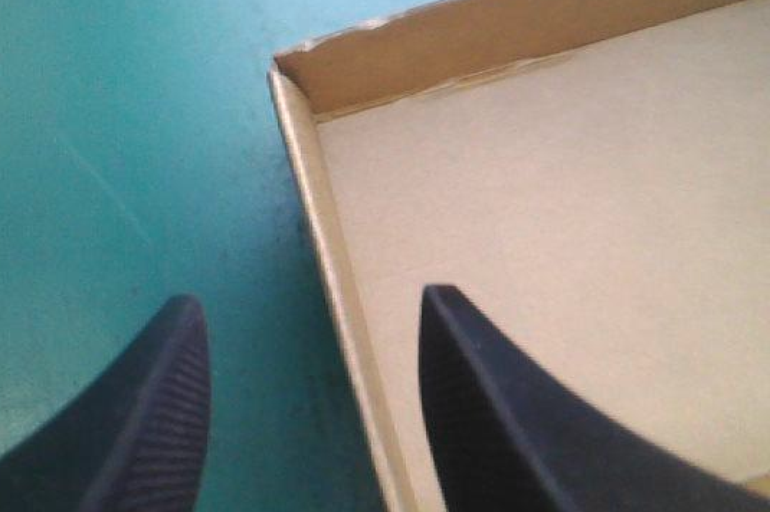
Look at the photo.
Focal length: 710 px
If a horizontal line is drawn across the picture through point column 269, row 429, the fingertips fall above it.
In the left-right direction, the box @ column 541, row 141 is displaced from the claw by 10 cm to the right.
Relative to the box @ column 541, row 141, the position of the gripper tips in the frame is lower.
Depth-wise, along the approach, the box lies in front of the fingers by 17 cm.
